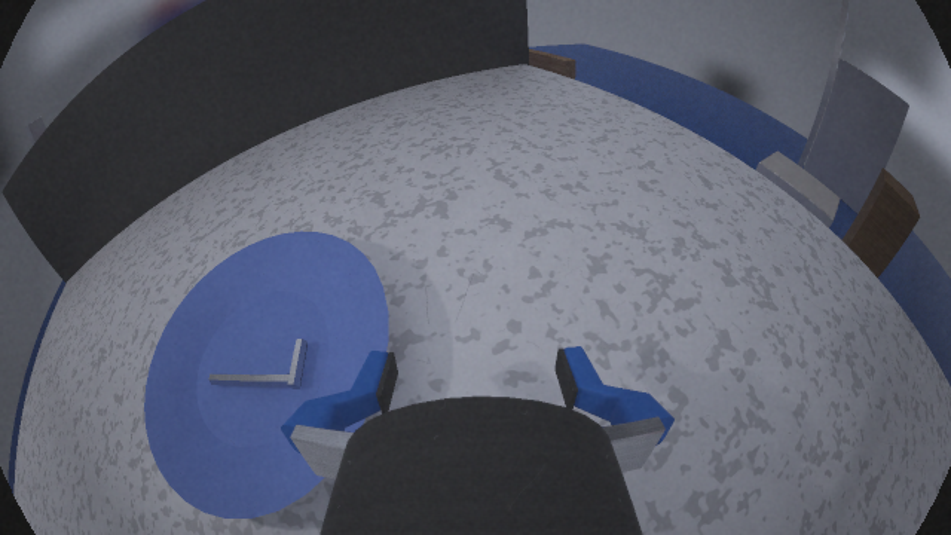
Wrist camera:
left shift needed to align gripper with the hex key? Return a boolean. true
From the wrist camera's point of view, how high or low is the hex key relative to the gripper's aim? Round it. down: 3cm
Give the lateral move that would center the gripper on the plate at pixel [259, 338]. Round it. left: 14cm
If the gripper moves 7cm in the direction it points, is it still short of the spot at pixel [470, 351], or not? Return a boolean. false
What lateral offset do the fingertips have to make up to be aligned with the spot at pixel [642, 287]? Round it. right: 10cm
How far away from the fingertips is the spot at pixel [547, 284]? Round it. ~8cm
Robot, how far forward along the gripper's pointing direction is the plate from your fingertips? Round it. ~4cm
